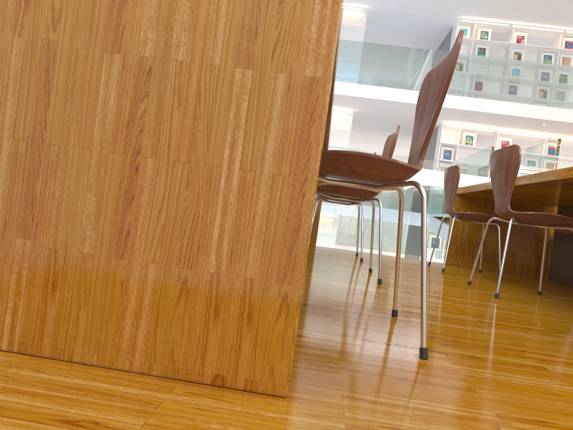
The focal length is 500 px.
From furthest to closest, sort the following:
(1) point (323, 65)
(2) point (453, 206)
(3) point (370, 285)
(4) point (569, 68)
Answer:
1. (4) point (569, 68)
2. (2) point (453, 206)
3. (3) point (370, 285)
4. (1) point (323, 65)

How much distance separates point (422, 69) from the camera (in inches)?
338

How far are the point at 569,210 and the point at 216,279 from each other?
3538mm

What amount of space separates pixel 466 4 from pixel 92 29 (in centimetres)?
961

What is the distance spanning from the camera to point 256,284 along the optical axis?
0.70 m

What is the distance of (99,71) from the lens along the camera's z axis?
0.72 metres

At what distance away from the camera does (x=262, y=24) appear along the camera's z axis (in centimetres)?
70

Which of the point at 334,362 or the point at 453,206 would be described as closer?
the point at 334,362

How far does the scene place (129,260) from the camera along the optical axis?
0.72 metres

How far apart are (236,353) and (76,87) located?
448 millimetres

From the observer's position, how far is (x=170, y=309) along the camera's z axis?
712 mm

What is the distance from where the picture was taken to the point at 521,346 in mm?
1266

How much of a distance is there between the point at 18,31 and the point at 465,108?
337 inches

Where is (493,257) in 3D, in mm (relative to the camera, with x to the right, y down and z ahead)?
(1619, 331, 3886)

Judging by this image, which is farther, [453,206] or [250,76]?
[453,206]

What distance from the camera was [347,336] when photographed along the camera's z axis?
112 cm

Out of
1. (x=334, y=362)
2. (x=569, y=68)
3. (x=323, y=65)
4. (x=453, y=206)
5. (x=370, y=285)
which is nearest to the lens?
(x=323, y=65)

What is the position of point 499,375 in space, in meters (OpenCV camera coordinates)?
(0.42, 0.31, 0.97)

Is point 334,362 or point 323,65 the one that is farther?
point 334,362

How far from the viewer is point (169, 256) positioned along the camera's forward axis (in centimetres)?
71

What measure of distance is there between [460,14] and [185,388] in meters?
10.2

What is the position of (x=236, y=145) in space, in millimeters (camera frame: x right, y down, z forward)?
(-71, -98, 704)

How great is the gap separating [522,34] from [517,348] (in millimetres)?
10026
